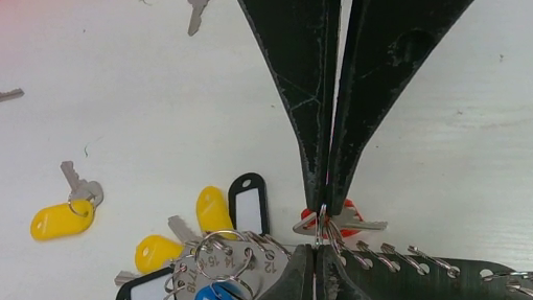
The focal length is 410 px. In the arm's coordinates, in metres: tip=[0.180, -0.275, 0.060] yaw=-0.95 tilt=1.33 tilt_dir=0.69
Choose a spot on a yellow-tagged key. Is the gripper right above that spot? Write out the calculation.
Yellow-tagged key: pixel (56, 221)
Going straight down, the gripper lands at: (347, 282)
Gap right in the picture: about -0.181 m
Gap up in the picture: about 0.051 m
Picture right, in the arm's axes = (cos(yaw), sin(yaw)) = (cos(-0.95), sin(-0.95)) = (0.582, -0.813)
Picture up, in the arm's axes = (-sin(yaw), cos(yaw)) = (0.813, 0.582)
Move = gap right * picture right + gap up * picture up = -0.181 * (0.582, -0.813) + 0.051 * (0.813, 0.582) = (-0.064, 0.177) m
New position = tip + move = (0.180, -0.275) + (-0.064, 0.177) = (0.116, -0.098) m
Length of the move = sqrt((-0.064)^2 + 0.177^2) = 0.188 m
Lined up (within 0.02 m)? 0.188 >= 0.02, so no
